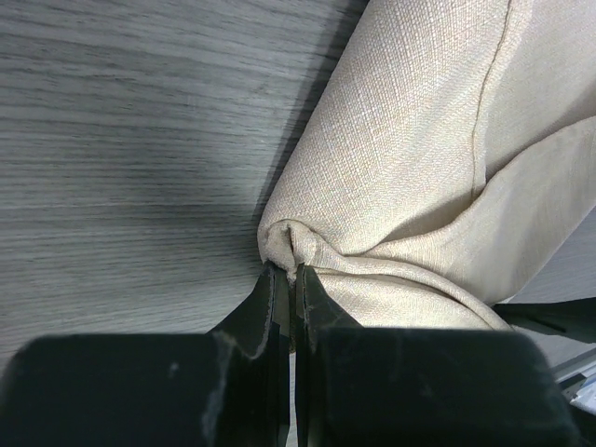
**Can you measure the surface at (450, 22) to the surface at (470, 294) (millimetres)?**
143 millimetres

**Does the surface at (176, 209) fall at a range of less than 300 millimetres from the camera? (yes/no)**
yes

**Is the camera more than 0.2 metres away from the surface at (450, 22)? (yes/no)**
no

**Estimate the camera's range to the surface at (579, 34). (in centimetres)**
16.5 centimetres

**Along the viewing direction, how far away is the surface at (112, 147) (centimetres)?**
10.4 centimetres

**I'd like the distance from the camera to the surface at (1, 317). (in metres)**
0.112 metres

